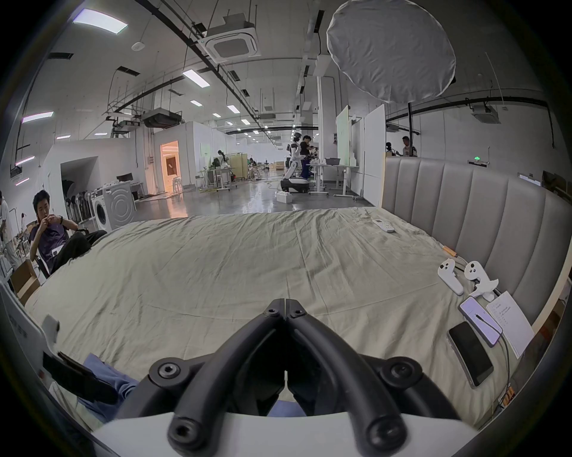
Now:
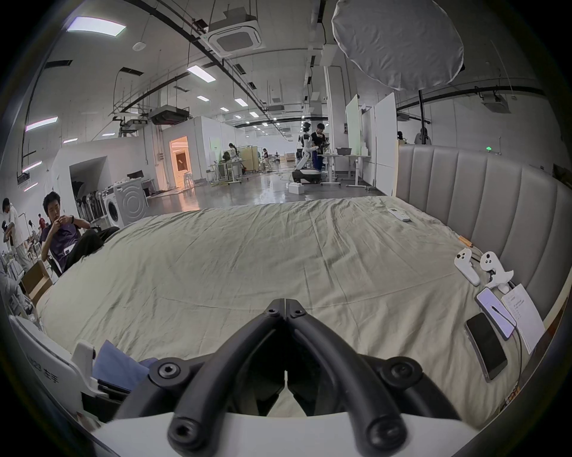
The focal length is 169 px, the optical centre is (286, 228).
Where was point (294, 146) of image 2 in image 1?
[283, 155]
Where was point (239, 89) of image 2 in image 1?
[232, 96]
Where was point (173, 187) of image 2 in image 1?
[162, 192]
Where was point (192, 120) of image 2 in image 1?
[184, 125]
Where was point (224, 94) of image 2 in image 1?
[217, 100]
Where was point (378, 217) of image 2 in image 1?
[362, 228]
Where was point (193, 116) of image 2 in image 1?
[185, 120]
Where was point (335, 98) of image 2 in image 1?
[327, 108]
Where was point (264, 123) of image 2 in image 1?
[255, 131]
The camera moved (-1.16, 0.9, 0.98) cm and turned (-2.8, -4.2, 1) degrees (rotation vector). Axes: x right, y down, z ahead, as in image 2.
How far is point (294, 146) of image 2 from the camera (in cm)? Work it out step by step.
Same point in image 1: (283, 155)
Lens distortion: too large to triangulate
Estimated depth ≈ 675.6 cm
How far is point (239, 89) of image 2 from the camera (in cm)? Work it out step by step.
Same point in image 1: (232, 96)
Lens distortion: too large to triangulate
Estimated depth ≈ 525.1 cm
